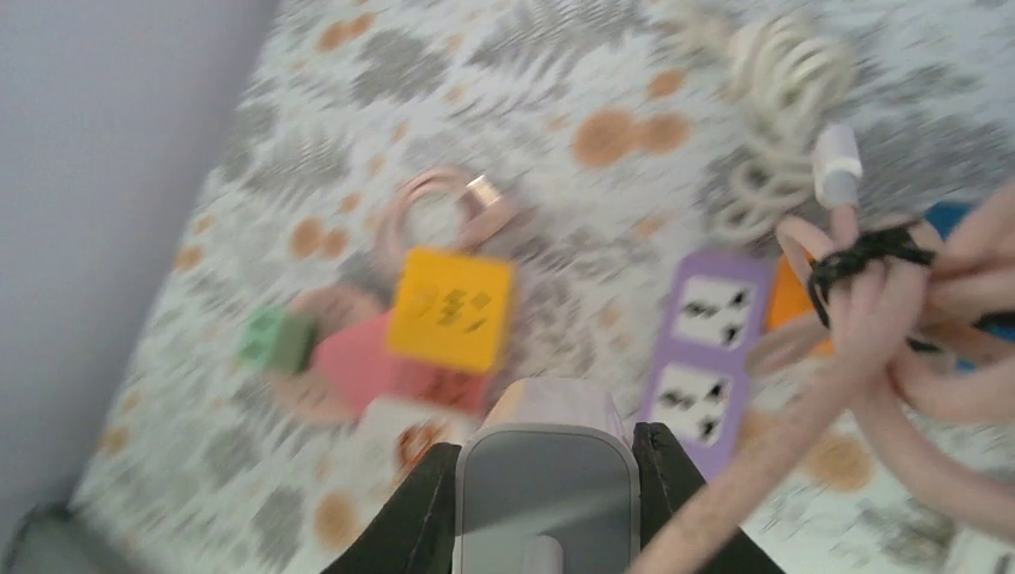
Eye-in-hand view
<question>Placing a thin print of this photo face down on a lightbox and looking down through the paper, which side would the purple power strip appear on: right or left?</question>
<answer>left</answer>
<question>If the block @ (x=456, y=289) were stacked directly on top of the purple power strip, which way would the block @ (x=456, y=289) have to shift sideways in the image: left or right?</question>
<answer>right</answer>
